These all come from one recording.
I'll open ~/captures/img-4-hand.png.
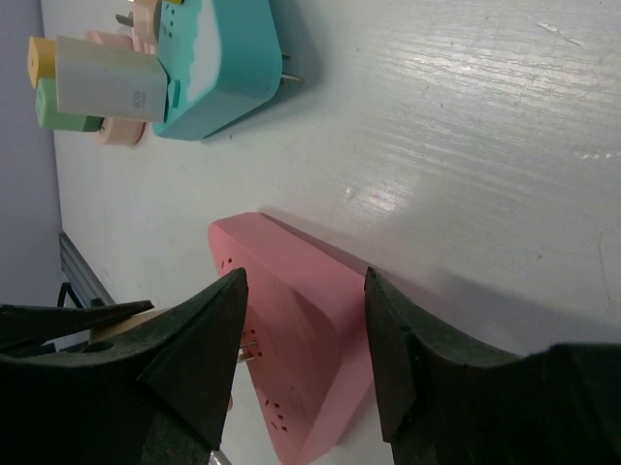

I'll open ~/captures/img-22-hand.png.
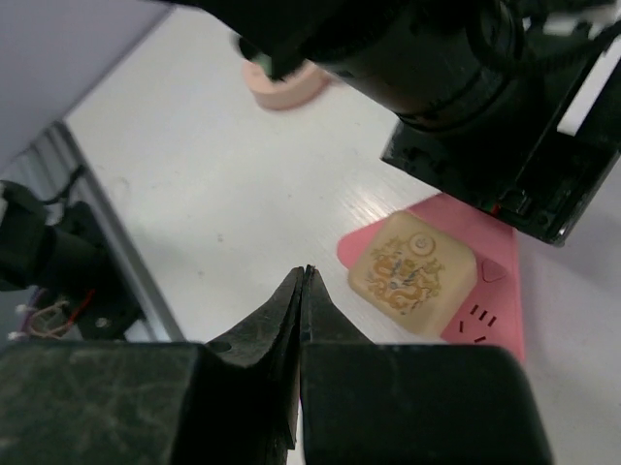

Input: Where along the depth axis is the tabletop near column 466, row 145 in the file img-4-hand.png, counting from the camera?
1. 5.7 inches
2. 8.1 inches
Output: 1
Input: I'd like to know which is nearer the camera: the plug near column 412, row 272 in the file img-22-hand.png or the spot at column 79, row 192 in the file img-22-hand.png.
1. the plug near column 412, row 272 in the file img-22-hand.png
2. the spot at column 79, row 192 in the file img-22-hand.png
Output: 1
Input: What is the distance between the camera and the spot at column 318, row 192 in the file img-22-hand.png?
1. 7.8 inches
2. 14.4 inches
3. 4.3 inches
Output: 2
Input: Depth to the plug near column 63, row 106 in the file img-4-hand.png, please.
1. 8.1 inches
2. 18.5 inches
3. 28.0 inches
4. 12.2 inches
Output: 1
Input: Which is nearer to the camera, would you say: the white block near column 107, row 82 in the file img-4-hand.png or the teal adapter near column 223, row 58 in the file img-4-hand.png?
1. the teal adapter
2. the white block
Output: 1
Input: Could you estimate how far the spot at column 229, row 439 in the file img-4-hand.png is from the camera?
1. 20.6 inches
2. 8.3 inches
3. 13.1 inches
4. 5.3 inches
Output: 3
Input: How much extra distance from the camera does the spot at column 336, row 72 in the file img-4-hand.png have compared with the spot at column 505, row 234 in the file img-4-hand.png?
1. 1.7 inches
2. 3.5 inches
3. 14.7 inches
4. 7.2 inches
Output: 1
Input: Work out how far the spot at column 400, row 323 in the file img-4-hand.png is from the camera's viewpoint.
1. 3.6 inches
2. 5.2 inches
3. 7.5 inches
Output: 1
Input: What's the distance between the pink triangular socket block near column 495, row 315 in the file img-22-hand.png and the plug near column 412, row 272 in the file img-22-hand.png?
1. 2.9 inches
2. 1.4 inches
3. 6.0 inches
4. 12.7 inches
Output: 1
